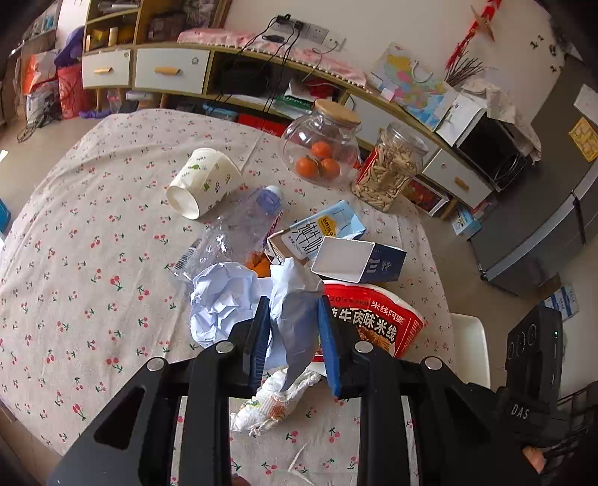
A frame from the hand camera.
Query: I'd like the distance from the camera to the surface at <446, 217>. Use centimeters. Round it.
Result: about 127 cm
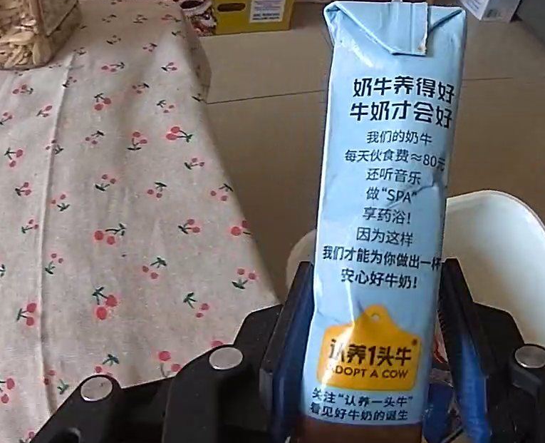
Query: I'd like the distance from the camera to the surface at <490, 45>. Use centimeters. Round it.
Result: about 98 cm
